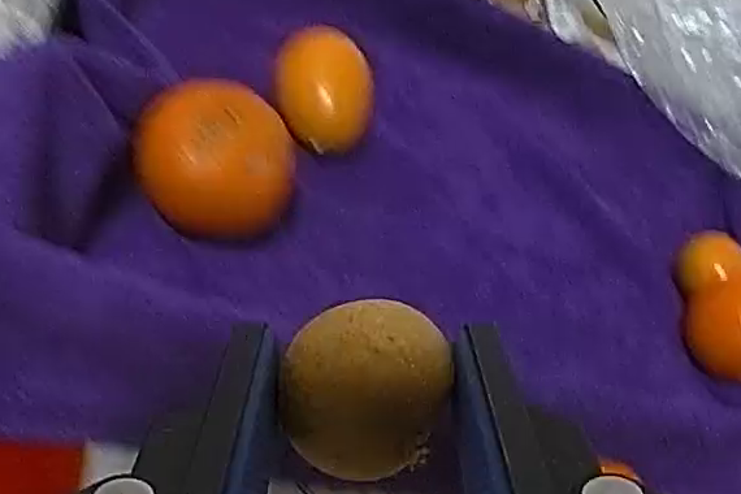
[request] If the camera fired its flash, would the orange fruit near (213, 157) catch more of that light than the yellow-green fruit near (364, 375)?
[reply] no
[request] Measuring x from the photo's centre, increasing to the left, is the orange fruit near (213, 157)'s horizontal error negative or positive?
[reply] positive
[request] Dragging both straight at the camera, does the orange fruit near (213, 157) reach it before the yellow-green fruit near (364, 375)?
[reply] no
[request] Would light from a torch held at the orange fruit near (213, 157) have to travel right or left across the picture to reach the yellow-green fruit near (364, 375)?
[reply] right
